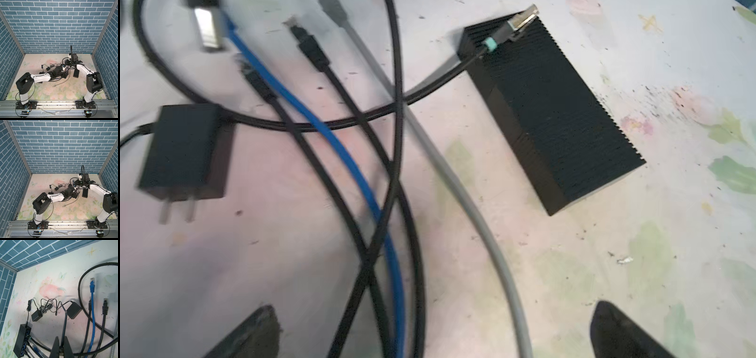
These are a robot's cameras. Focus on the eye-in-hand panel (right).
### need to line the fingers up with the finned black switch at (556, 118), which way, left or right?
right

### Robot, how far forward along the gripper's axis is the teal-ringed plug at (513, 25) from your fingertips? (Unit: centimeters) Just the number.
17.1

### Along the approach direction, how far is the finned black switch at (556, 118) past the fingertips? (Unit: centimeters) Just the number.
13.7

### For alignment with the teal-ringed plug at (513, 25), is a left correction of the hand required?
nope

